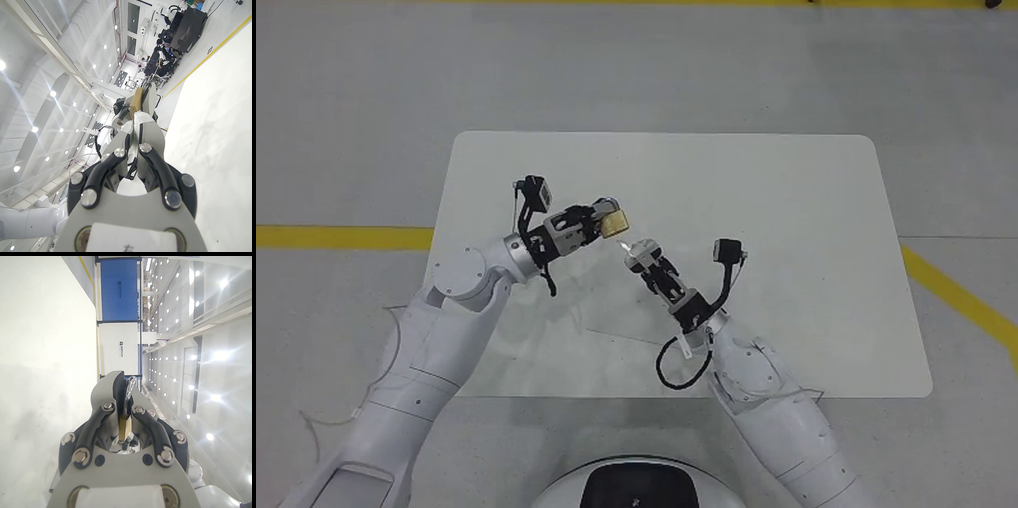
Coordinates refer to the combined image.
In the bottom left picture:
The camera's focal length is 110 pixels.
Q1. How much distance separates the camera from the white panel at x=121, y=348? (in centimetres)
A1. It's about 308.2 cm away.

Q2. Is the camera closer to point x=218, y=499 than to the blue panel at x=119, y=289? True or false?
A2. True

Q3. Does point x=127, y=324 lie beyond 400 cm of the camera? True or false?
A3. False

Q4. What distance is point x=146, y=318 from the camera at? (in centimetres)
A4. Its depth is about 755.3 cm.

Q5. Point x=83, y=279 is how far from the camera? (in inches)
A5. Point x=83, y=279 sits about 81.1 in away.

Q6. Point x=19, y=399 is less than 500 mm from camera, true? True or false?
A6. True

